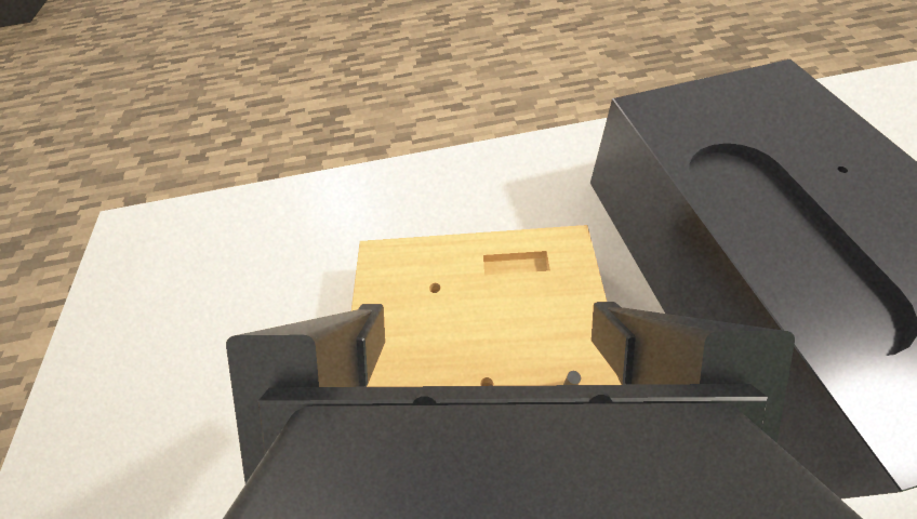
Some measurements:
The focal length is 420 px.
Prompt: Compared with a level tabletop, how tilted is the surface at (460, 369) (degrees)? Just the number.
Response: 0

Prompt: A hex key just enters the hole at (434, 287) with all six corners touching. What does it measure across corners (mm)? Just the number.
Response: 6

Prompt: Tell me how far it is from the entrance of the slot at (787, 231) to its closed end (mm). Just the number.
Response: 6

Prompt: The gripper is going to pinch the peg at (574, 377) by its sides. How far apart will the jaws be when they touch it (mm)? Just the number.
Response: 6

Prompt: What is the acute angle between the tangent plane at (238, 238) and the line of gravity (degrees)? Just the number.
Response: 90

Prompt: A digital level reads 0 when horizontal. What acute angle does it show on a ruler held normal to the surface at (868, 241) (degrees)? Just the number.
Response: 90

